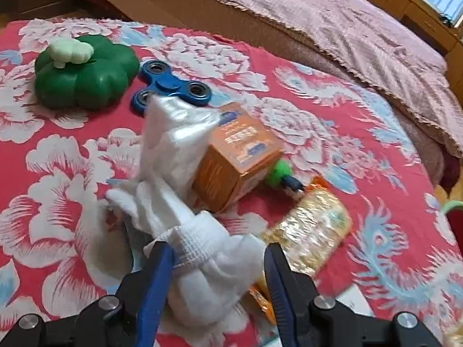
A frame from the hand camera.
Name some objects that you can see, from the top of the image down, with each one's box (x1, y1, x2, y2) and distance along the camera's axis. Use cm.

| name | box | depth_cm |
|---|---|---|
| green pumpkin-shaped container | [34, 35, 139, 110] | 18.7 |
| blue fidget spinner | [131, 60, 212, 116] | 23.2 |
| clear plastic bag | [139, 96, 220, 202] | 12.5 |
| orange cardboard box | [193, 103, 283, 212] | 15.8 |
| yellow snack package | [250, 179, 352, 323] | 17.1 |

